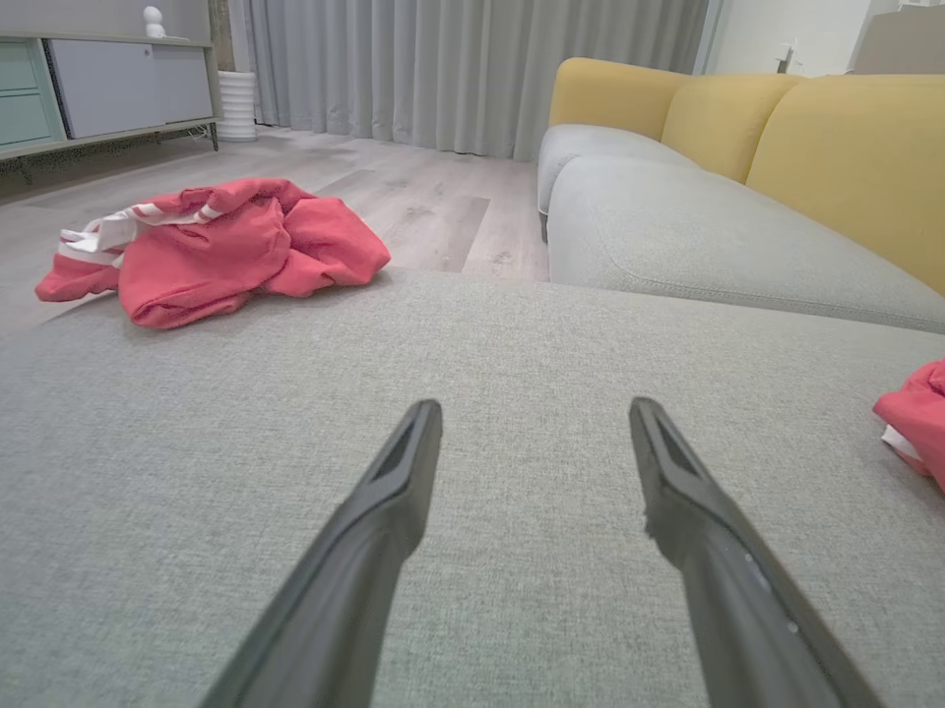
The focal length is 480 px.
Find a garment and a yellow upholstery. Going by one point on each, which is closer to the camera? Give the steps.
Garment: at (211, 244), depth ~ 29.8 cm
Yellow upholstery: at (723, 104), depth ~ 181.6 cm
Compare the depths: 29.8 < 181.6
Answer: garment
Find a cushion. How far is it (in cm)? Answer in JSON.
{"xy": [661, 229], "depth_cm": 73.5}
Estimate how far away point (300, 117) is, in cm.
340.8
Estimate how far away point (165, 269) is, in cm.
29.4
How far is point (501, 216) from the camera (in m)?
2.06
